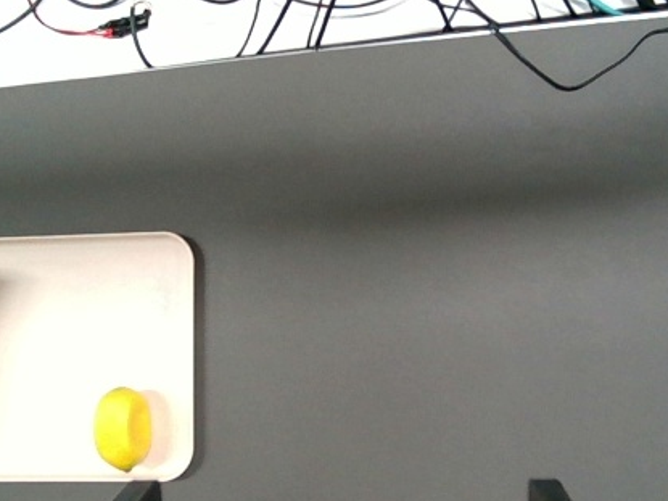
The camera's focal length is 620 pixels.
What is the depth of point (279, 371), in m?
0.66
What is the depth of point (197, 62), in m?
0.70
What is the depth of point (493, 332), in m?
0.65
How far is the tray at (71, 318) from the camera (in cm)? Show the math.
Real size ≈ 27.0 cm
Edge pixels: (30, 236), (32, 481)
Size in pixels = √((32 − 30)² + (481 − 236)²) = 245 px
Depth = focal length × real size ÷ size in pixels = 620 × 27.0 ÷ 245 = 68.3 cm
